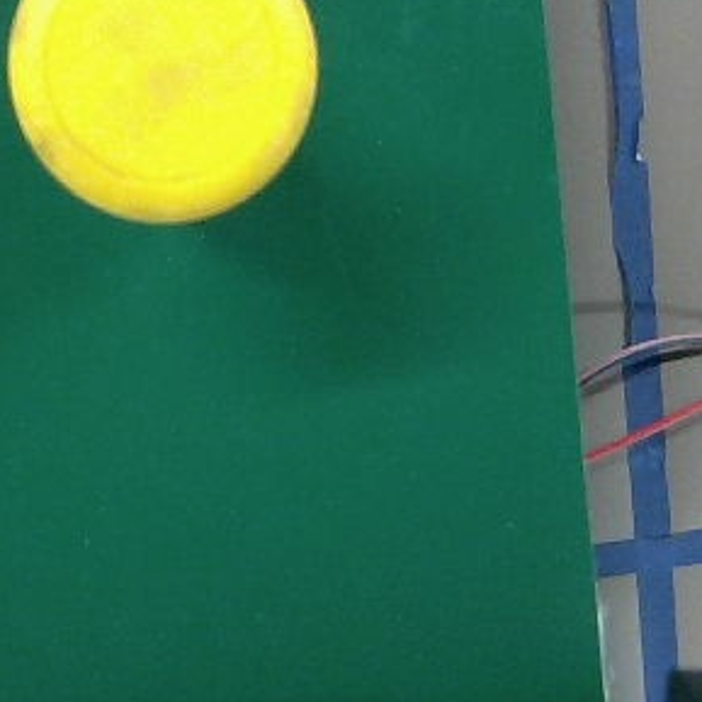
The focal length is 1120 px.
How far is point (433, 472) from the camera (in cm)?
22.0
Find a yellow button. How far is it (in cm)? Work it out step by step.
Position in the image: (163, 42)
Edges: (10, 64), (316, 64)
Span in pixels = 316 − 10 = 306 px
Physical span ≈ 4.4 cm
Depth = focal length × physical span ÷ span in pixels = 1120 × 4.4 ÷ 306 = 16.1 cm
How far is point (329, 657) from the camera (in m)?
0.225
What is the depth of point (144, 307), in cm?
21.3
